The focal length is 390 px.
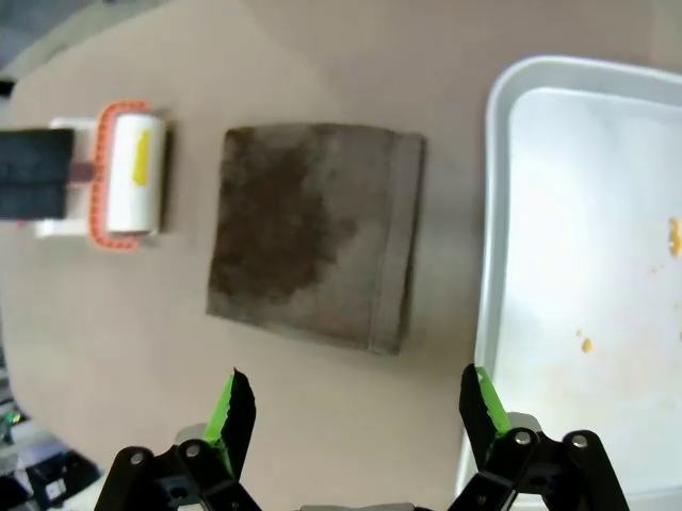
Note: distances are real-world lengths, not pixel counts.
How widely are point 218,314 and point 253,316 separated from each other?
0.108 ft

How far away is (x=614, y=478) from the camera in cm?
6.8

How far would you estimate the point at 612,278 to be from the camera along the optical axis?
229 millimetres

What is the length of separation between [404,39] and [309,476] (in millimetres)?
380

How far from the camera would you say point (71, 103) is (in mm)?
402

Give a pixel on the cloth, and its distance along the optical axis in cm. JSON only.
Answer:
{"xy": [314, 250], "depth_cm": 29.0}

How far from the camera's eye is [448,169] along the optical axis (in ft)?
0.872

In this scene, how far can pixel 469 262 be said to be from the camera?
0.265m

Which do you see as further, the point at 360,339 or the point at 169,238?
the point at 169,238

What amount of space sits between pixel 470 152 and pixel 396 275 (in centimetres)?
10.2

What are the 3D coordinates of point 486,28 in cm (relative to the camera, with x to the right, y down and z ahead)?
(11.2, -18.1, 24.8)

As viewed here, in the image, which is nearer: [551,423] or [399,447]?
[551,423]

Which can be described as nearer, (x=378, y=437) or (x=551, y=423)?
(x=551, y=423)

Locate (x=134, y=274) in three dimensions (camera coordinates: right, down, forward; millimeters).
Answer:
(-215, 12, 368)

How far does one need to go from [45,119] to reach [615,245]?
68.7 centimetres

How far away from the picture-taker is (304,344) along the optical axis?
1.014ft

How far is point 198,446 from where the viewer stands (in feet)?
0.306

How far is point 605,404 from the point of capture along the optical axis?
233 millimetres
